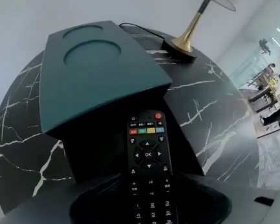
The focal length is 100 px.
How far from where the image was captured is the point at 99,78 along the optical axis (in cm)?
10.3

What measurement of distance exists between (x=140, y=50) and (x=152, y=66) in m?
0.042

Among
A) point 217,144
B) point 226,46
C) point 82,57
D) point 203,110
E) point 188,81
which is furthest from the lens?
point 226,46

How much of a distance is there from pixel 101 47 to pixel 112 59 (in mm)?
37

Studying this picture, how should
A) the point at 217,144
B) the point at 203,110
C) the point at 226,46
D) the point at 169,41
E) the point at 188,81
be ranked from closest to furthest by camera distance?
the point at 217,144, the point at 203,110, the point at 188,81, the point at 169,41, the point at 226,46

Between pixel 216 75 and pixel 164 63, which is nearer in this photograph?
pixel 164 63

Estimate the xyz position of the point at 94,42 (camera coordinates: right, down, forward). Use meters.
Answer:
(-0.074, -0.112, 0.138)

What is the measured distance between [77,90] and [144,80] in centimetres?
7.2

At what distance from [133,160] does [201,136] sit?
0.146 metres

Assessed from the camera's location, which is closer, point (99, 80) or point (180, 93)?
point (99, 80)

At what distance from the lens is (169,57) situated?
0.265 m

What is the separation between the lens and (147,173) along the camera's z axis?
0.080m

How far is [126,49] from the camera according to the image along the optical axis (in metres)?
0.135

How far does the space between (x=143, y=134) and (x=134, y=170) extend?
3.6 cm

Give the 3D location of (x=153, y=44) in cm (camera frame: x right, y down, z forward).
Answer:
(3.6, -21.4, 28.1)

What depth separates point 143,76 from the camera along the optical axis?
111 mm

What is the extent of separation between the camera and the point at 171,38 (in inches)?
12.03

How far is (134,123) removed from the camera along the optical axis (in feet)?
0.333

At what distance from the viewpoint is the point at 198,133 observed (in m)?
0.164

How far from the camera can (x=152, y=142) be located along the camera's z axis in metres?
0.093

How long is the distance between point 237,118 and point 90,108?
358mm

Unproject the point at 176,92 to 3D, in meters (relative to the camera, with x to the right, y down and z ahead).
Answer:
(0.079, -0.044, 0.202)

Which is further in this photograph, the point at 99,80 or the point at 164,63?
the point at 164,63
